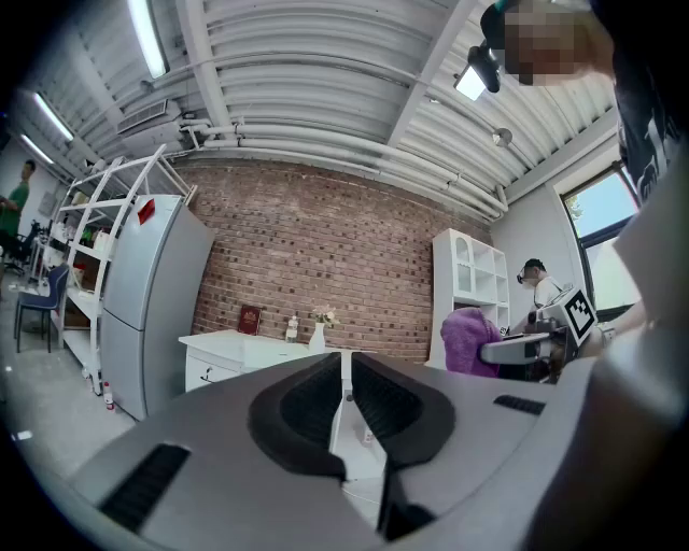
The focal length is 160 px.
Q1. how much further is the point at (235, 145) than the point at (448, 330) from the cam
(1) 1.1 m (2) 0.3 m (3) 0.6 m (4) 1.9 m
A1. 1

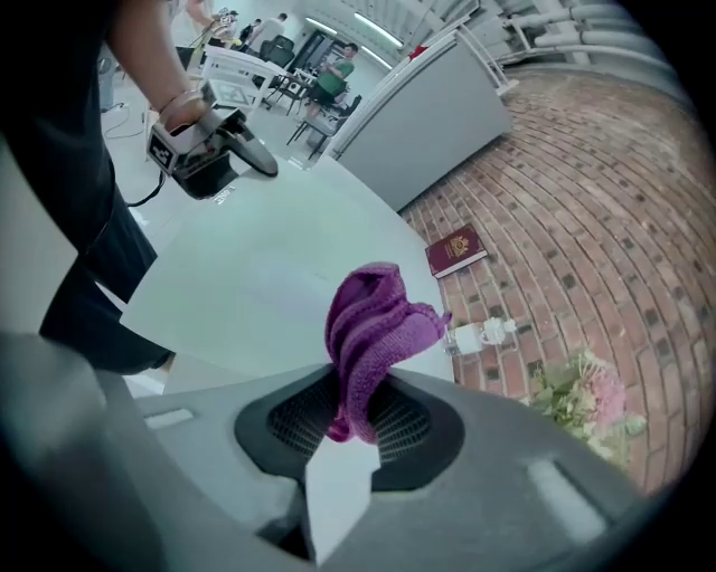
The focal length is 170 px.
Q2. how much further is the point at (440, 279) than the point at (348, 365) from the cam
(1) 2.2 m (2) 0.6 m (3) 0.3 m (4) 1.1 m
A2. 2

